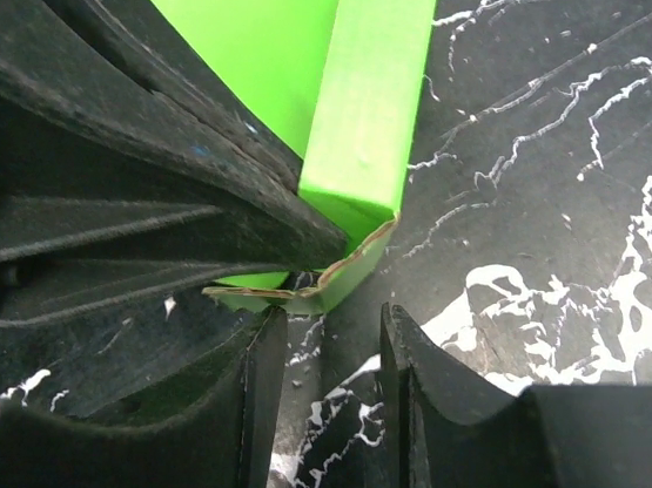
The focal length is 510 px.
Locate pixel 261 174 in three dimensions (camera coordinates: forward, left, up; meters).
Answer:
(0.106, 0.013, 0.014)

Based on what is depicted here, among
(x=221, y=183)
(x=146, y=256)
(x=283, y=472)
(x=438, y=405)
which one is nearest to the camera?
(x=438, y=405)

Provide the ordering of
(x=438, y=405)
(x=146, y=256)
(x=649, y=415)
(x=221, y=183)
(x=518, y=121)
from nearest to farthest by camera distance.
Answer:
(x=649, y=415) → (x=438, y=405) → (x=221, y=183) → (x=146, y=256) → (x=518, y=121)

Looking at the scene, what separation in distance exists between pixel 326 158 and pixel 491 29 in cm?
14.0

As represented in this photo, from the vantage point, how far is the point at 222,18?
0.754 feet

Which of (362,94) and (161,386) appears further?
(362,94)

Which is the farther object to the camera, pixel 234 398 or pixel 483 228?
pixel 483 228

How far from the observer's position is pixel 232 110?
106 millimetres

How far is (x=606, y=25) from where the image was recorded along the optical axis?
206 mm

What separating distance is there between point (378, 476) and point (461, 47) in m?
0.172

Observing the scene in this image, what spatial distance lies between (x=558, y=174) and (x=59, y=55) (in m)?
0.172

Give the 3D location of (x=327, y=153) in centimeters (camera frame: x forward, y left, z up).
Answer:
(11.6, 0.0, 2.1)

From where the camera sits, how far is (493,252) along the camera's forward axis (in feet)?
0.609

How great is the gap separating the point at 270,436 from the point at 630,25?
0.212 m

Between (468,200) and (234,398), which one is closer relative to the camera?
(234,398)

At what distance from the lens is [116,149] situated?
84 mm

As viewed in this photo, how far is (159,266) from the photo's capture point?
0.121 m

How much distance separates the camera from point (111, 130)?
80 mm

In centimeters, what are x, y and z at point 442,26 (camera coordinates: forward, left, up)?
(21.8, -5.0, 9.4)

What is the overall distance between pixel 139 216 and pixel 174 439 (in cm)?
5.4

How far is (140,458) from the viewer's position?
0.170ft

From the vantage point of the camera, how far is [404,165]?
0.385 feet

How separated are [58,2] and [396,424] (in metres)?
0.102
